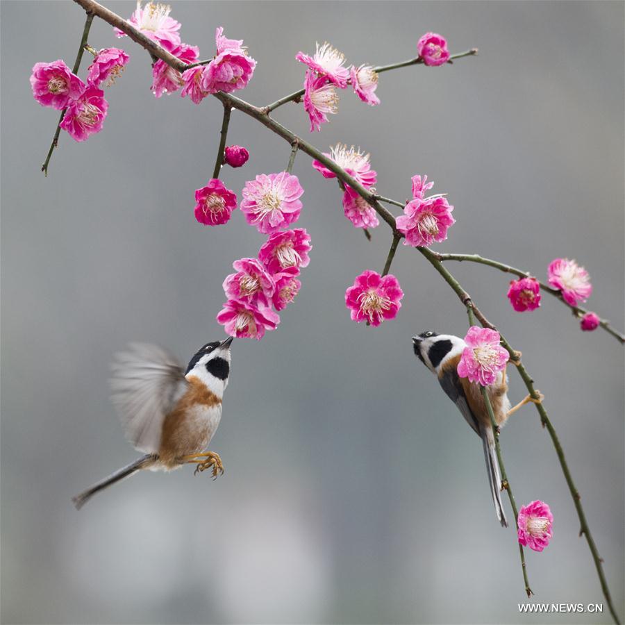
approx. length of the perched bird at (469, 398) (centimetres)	11
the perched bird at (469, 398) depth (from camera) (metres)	0.59
